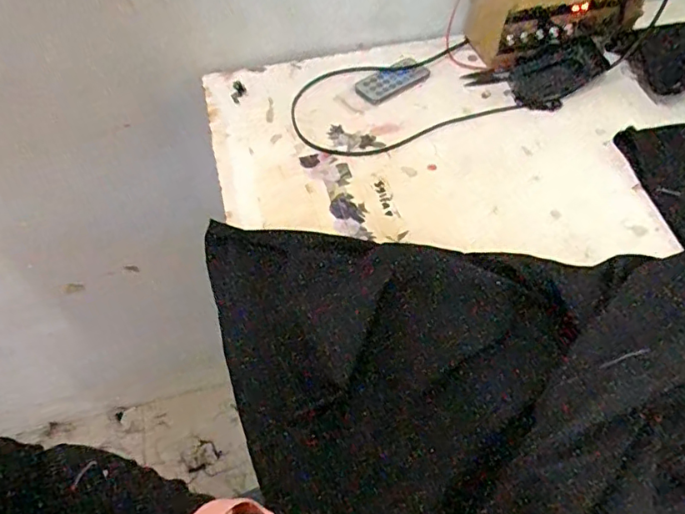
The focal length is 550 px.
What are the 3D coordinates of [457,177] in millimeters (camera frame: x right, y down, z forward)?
(110, -76, 523)

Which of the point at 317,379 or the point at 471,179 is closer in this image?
the point at 317,379

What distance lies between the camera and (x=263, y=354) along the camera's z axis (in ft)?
1.411

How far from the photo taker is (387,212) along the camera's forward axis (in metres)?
0.498

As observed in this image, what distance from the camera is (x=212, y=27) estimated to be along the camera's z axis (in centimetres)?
57.4

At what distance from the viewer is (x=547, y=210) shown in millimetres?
495

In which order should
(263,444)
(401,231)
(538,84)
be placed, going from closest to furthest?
(263,444), (401,231), (538,84)

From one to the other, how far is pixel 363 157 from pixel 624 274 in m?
0.254

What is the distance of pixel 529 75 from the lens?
58.3 cm

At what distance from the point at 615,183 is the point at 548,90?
0.132 meters

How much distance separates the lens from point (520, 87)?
0.582 meters

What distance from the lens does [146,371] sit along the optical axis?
3.075 ft

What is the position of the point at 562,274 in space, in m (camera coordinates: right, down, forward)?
(0.164, 0.013, 0.410)

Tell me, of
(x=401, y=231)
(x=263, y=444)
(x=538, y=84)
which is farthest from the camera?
(x=538, y=84)

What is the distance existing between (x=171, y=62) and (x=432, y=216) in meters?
0.346

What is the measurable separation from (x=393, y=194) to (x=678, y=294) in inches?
9.48

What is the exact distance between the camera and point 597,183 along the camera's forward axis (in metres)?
0.510

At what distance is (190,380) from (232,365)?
1.888ft

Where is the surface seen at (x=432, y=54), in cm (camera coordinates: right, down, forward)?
(9.9, -22.4, 61.0)

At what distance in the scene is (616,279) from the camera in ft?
1.326

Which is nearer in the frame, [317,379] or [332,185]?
[317,379]

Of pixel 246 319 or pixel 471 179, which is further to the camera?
pixel 471 179

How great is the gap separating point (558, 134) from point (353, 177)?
0.212 metres
